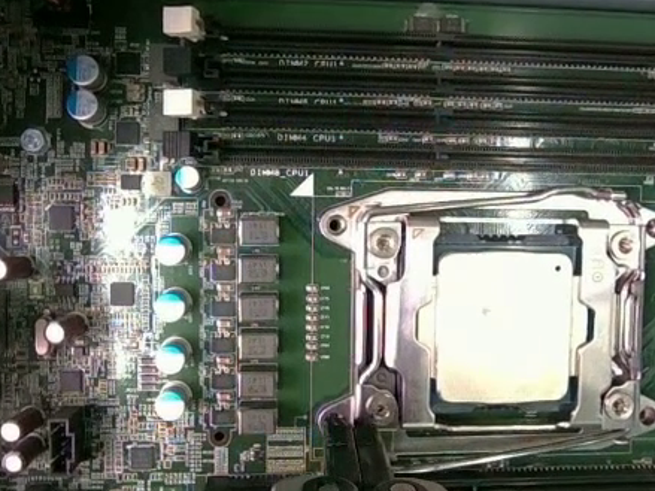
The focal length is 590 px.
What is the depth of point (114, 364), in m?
0.167
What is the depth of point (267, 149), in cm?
16.6
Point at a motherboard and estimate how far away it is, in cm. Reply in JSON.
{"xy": [41, 175], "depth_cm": 16.3}
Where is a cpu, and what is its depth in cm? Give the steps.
Location: (505, 323)
Endpoints: (496, 251), (496, 403)
Span in pixels = 403 - 251 = 152 px
Real span ≈ 4.3 cm
Distance = focal length * real span / span in pixels = 590 * 4.3 / 152 = 16.7 cm
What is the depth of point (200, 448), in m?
0.169
